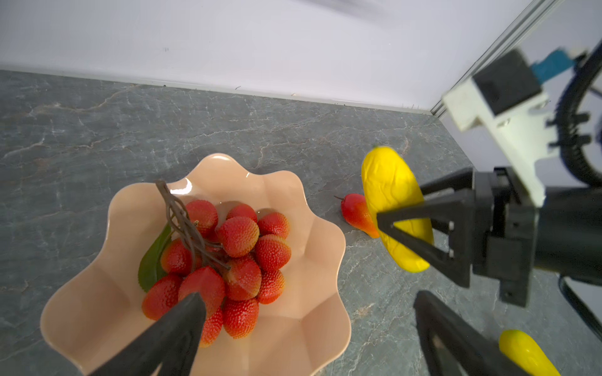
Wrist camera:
Q1. Does the gap between the lens and pixel [213, 195] exceed 0.34 metres?
A1. Nope.

Q2. For this image, determine the depth of pixel [119, 253]. No need to be exact.
A2. It's 0.20 metres away.

Q3. need distance pixel [213, 195] to pixel [199, 124]
No need to be exact.
A3. That's roughly 0.16 metres.

Q4. Is pixel [291, 53] located more distant from the camera compared to pixel [199, 124]?
A4. Yep.

Q5. Find the depth of pixel [173, 67]. No need to be exact.
A5. Its depth is about 0.39 metres.

Q6. What's the depth of pixel [403, 279] in this frame? No need to be exact.
A6. 0.34 metres from the camera.

Q7. Let me know the depth of pixel [325, 279]. No need to be exact.
A7. 0.25 metres from the camera.

